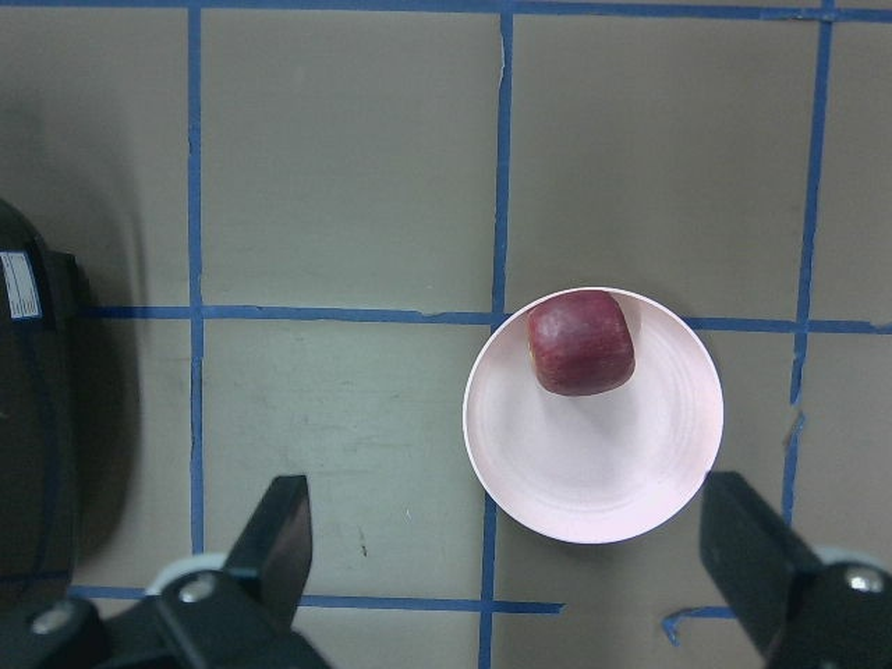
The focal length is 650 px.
The lateral offset of the plate at (598,474) from the gripper fingertips is 94 mm right.
The apple at (581,343) lies ahead of the gripper tips, along the gripper axis, by 287 mm.
The gripper's remaining advance to be level with the plate at (598,474) is 342 mm.
